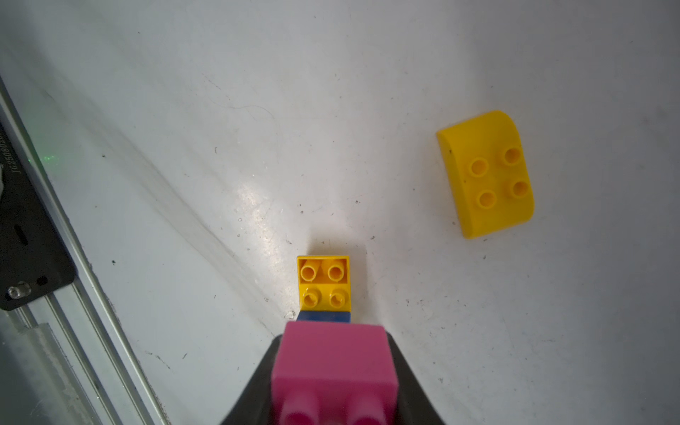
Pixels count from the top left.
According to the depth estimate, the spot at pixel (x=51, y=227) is 7 inches from the camera.
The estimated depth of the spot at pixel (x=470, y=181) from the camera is 5 inches.
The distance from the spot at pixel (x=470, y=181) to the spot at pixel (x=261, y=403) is 5 inches.
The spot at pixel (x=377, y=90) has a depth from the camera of 6 inches.
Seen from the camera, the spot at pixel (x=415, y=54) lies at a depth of 5 inches.
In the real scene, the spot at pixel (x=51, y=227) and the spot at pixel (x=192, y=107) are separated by 6 inches, point to point.
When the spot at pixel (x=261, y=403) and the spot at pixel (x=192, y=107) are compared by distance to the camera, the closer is the spot at pixel (x=261, y=403).
